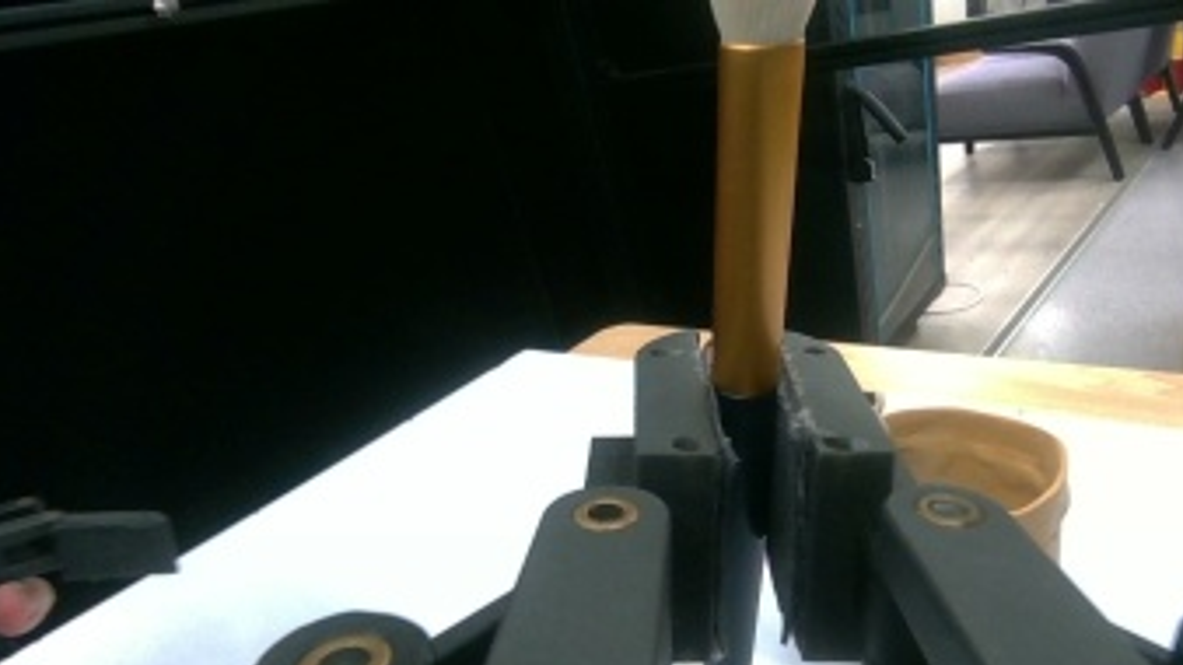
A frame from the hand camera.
> real length of the gold ferrule at pixel (757, 68)? Tell me briefly.
Roughly 41 millimetres at its longest.
> At what distance from the camera does the gold ferrule at pixel (757, 68) appear? Tell me briefly.
Approximately 85 millimetres.
